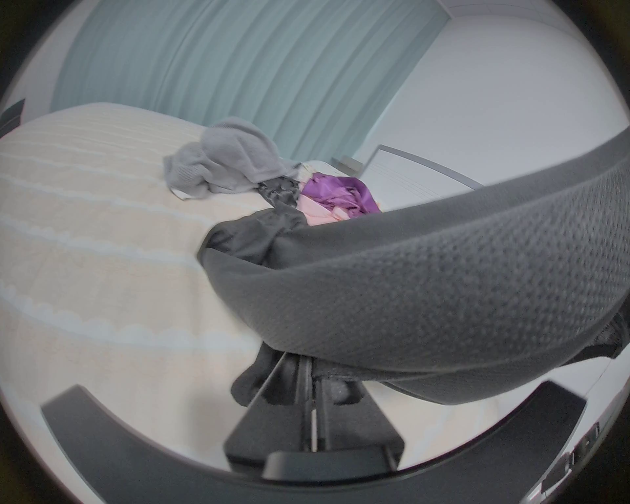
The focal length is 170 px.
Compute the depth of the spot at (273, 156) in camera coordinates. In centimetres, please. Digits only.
32.2
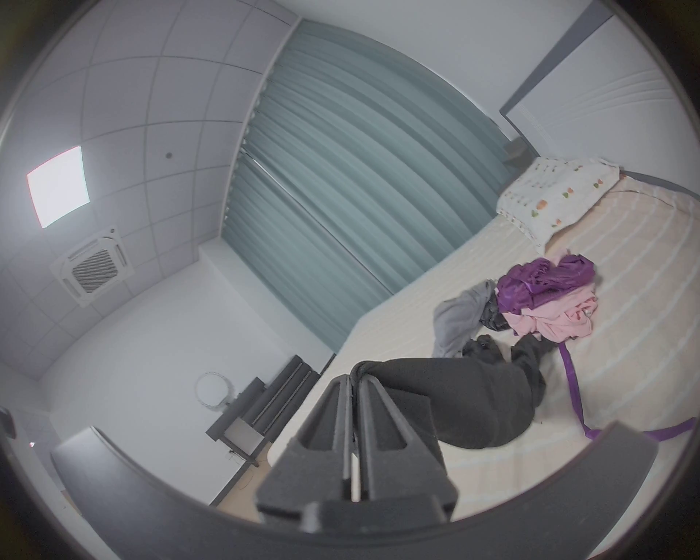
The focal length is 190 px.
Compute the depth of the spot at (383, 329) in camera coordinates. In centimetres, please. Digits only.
119.7
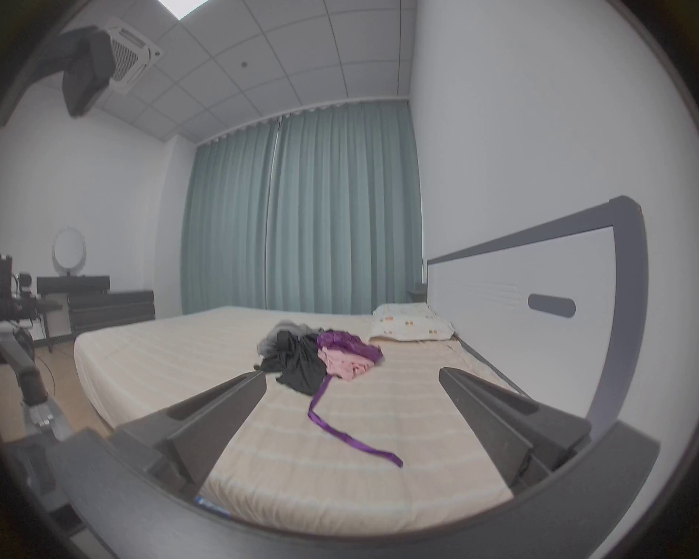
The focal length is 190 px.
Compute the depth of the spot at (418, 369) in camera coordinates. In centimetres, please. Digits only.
61.7
